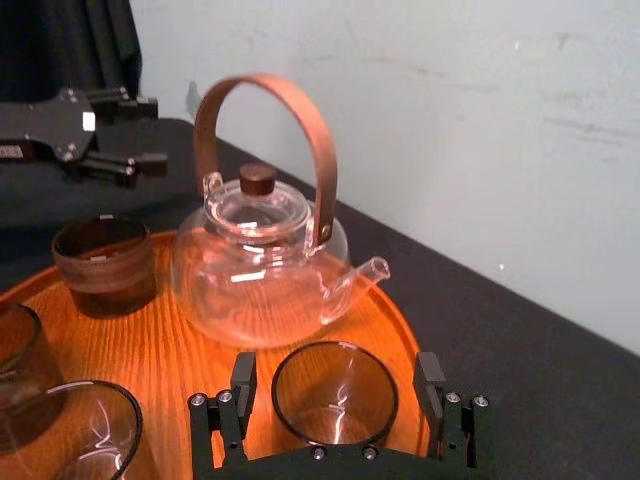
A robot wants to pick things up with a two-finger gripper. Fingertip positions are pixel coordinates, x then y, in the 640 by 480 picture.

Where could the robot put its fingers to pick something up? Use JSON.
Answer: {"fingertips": [[45, 280], [165, 253]]}

